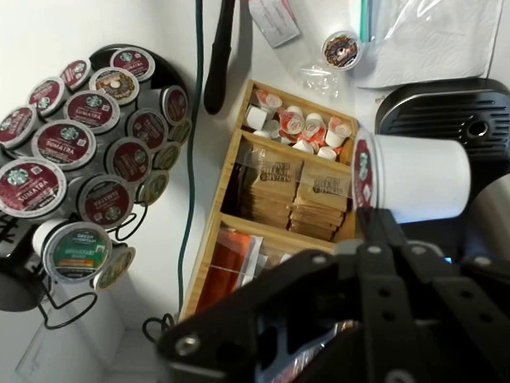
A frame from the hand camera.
Input: width of the white capsule at [421, 178]? (Unit: meters) Digits only.
Output: 0.055
Input: quick check: the capsule rack at [68, 140] or the white capsule at [421, 178] closer to cam?
Output: white capsule
